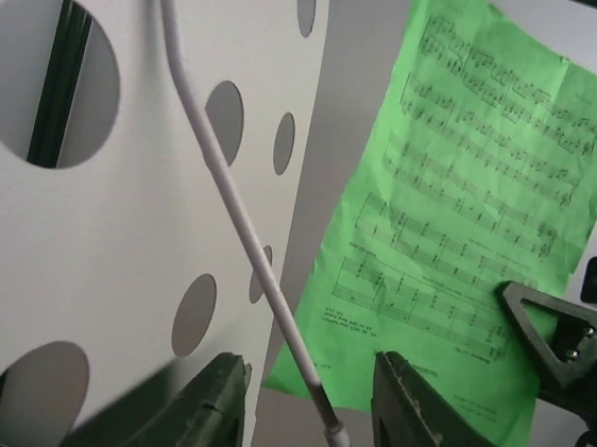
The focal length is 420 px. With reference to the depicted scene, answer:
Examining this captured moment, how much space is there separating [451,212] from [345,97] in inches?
14.08

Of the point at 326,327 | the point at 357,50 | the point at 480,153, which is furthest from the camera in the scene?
the point at 357,50

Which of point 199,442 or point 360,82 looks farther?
point 360,82

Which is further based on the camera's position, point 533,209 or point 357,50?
point 357,50

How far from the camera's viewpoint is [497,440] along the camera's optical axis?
28.9cm

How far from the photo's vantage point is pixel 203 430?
64 millimetres

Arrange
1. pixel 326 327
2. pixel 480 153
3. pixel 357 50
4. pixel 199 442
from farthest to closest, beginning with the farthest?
pixel 357 50 > pixel 480 153 > pixel 326 327 > pixel 199 442

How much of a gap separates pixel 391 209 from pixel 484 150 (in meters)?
0.080

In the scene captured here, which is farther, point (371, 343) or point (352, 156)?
point (352, 156)

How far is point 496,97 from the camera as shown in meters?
0.280

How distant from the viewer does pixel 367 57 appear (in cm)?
58.0

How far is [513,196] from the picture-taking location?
0.963ft

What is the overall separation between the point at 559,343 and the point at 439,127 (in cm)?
18.1

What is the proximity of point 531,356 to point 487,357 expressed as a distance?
33 millimetres

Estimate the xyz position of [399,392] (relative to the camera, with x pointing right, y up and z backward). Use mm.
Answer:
(17, -29, -71)

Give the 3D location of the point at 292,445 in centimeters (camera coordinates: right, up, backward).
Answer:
(-1.0, -36.6, -68.0)

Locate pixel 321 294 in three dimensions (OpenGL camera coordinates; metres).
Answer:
(0.014, -0.043, -0.251)

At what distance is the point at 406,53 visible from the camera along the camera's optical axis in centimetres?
25.8

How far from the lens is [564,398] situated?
0.277 m

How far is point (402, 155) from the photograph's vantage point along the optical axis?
26.4cm

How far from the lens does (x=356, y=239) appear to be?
10.20 inches

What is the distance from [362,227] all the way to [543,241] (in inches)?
5.78

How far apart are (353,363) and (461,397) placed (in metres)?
0.090
